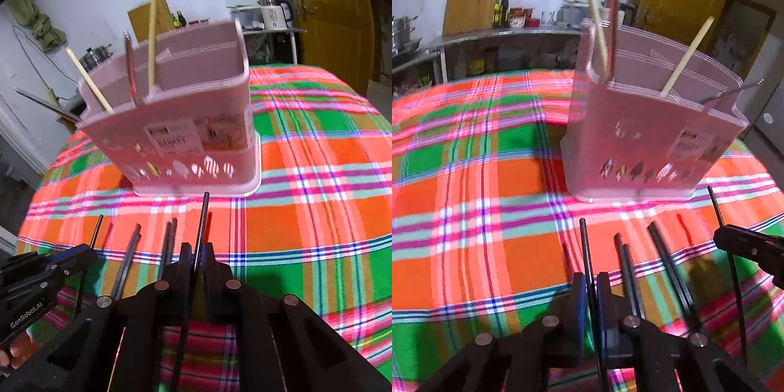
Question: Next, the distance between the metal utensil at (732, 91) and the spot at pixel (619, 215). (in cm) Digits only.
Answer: 16.7

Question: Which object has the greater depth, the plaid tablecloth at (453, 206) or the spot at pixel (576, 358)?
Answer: plaid tablecloth at (453, 206)

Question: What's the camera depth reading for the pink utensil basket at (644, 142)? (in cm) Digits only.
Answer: 15.6

